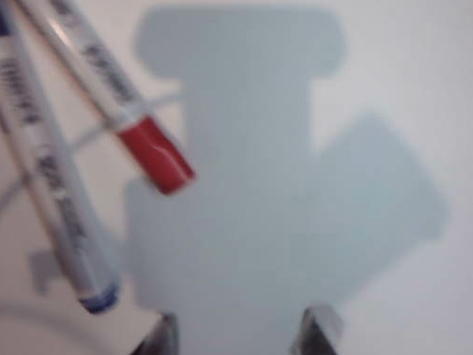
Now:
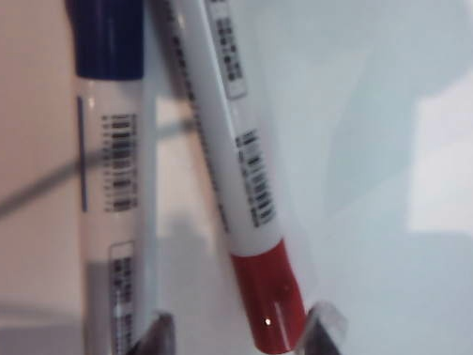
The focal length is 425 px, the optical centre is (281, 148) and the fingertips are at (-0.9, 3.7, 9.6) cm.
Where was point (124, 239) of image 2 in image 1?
[40, 144]
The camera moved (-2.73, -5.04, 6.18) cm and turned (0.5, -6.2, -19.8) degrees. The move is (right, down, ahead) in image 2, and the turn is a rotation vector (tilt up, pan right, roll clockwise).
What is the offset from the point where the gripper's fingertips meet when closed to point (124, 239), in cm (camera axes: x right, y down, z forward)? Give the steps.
In image 1: (40, 144)
Lens distortion: small
With the camera's turn undone = (40, 144) rotated by (-0.5, 6.2, 19.8) degrees = (111, 78)
Shift in y = 78 − 239 = -161 px
Pixels from centre = 78 − 148 = -70 px
Depth = (focal length × move down − pixels from centre × move ahead) / shift = (425 × (-5.04) − (-70) × 6.18) / (-161) = (-2142 − (-432.6)) / (-161) = -1709.4 / (-161) = 10.6 cm
Right of the camera = (x − centre x) × depth / focal length = (124 − 281) × 10.6 / 425 = -3.9 cm
Down from the camera = (y − centre y) × depth / focal length = (239 − 148) × 10.6 / 425 = 2.3 cm
Offset = (right, down, depth) − fingertips = (-3.9, 2.3, 10.6) − (-0.9, 3.7, 9.6) = (-3.0, -1.4, 1.0) cm
If I closed now, would that point be between the fingertips? no
